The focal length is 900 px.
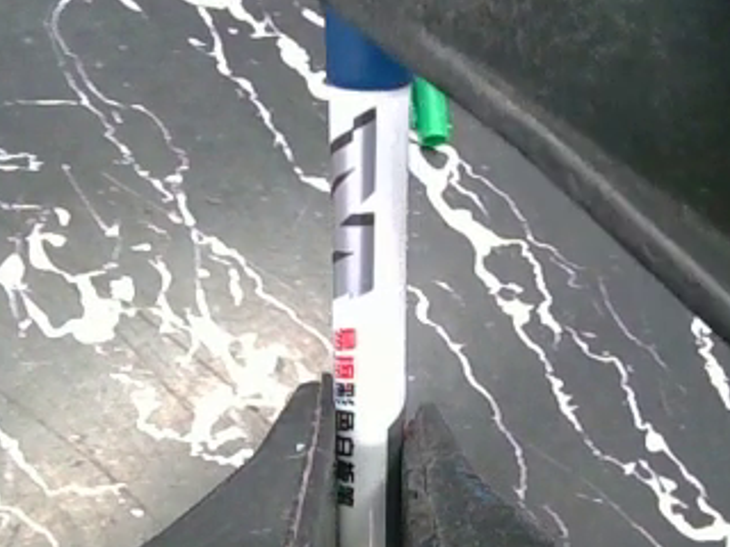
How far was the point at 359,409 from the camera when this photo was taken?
4.81 inches

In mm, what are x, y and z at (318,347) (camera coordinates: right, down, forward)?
(-15, 25, 296)

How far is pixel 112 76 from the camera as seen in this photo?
309 mm

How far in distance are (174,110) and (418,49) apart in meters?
0.238

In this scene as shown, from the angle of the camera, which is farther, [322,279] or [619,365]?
[619,365]

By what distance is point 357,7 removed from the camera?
0.287ft

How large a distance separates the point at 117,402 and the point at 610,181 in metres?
0.219

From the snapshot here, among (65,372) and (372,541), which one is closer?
(372,541)

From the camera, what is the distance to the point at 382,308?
0.386 ft

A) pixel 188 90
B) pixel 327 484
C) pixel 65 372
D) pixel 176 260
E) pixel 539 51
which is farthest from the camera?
pixel 188 90

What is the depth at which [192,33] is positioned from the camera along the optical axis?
0.323 meters

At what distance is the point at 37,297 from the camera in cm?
27.6

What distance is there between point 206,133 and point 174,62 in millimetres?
29

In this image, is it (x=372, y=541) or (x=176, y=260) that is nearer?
(x=372, y=541)

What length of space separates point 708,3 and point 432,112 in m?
0.256

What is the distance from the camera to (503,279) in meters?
0.324

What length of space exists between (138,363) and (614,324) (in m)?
0.172

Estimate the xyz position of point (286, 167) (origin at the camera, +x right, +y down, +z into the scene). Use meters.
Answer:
(-0.027, -0.037, 0.315)

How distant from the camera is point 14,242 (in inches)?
11.02

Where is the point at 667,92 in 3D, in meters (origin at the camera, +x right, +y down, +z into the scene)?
(0.027, -0.016, 0.080)

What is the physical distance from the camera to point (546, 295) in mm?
328

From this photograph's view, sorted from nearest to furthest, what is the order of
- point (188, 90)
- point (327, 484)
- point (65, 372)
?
point (327, 484)
point (65, 372)
point (188, 90)

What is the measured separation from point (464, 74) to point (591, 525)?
25.0 centimetres
